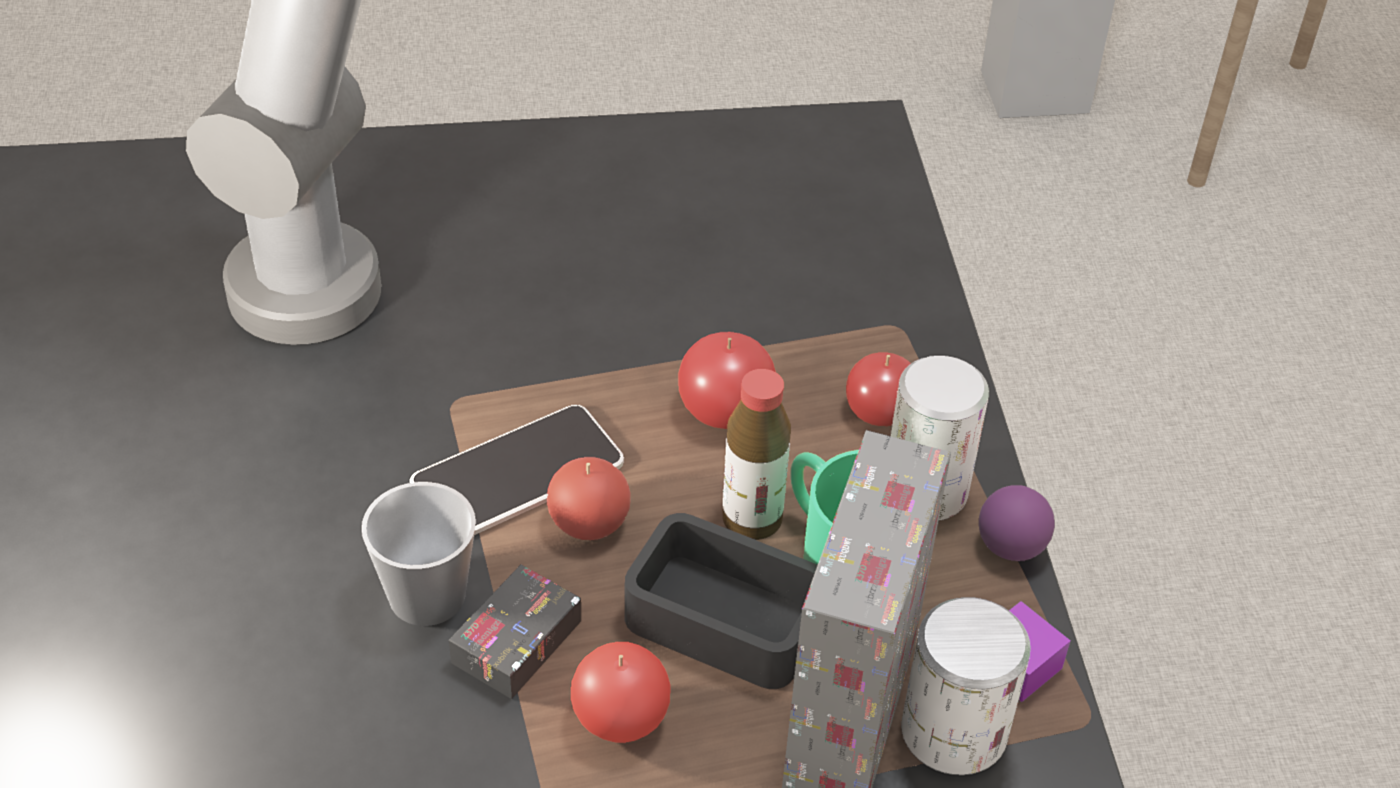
Input: With the gripper opened to 0.3 ft, will the bottle fit between the fingers?
Output: yes
Input: Tell which is farther away: the bottle or the box located at (863, 614).
Output: the bottle
